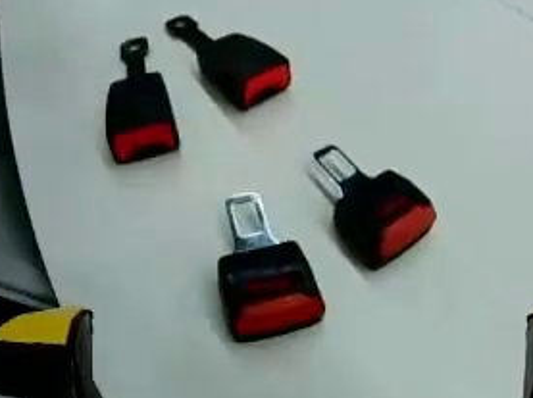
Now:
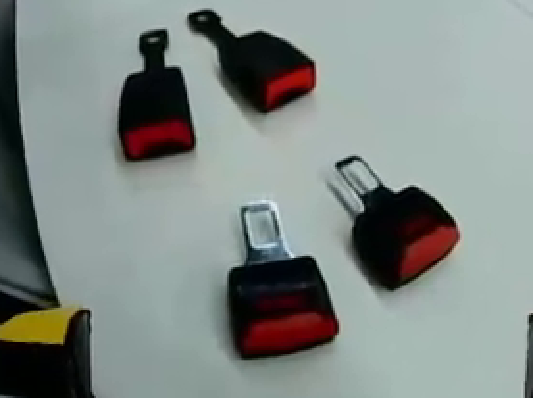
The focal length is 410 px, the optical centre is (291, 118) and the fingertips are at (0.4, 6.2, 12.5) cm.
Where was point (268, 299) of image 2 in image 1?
[256, 284]
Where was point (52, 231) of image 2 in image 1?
[47, 235]
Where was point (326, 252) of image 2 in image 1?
[309, 237]
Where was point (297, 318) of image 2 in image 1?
[285, 300]
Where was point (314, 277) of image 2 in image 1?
[299, 261]
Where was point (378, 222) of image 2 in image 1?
[357, 206]
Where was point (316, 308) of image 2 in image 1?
[303, 290]
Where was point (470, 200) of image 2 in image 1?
[448, 182]
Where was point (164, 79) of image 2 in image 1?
[146, 85]
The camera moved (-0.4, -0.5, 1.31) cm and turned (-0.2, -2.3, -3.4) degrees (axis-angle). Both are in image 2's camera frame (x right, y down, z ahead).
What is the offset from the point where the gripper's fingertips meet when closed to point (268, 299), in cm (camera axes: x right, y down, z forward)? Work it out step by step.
Same point in image 1: (256, 284)
Lens distortion: too large to triangulate
Estimated depth ~ 18.5 cm
Right of the camera ~ -1.2 cm
Down from the camera ~ 8.8 cm
Offset = (right, down, depth) - fingertips = (-1.2, 8.8, 18.5) - (0.4, 6.2, 12.5) = (-1.6, 2.6, 6.0) cm
Is that point where the fingertips would close? no
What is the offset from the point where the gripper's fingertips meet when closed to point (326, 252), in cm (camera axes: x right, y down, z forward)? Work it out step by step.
Same point in image 1: (309, 237)
Lens distortion: too large to triangulate
Estimated depth ~ 23.4 cm
Right of the camera ~ 2.0 cm
Down from the camera ~ 8.0 cm
Offset = (right, down, depth) - fingertips = (2.0, 8.0, 23.4) - (0.4, 6.2, 12.5) = (1.6, 1.8, 10.9) cm
Is that point where the fingertips would close? no
